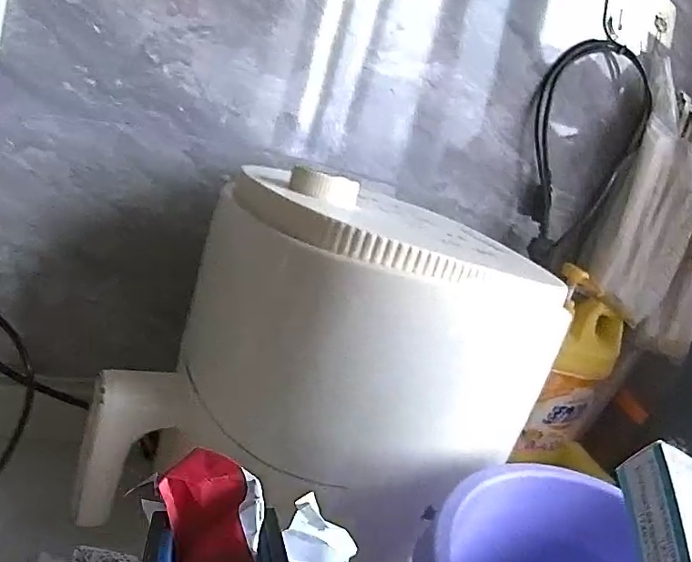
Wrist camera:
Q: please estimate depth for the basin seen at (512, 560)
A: 11.2 inches
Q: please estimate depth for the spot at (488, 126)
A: 20.1 inches
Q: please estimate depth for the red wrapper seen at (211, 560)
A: 3.8 inches
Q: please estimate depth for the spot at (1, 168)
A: 13.2 inches
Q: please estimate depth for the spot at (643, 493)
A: 6.8 inches
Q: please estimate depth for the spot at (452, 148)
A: 19.7 inches
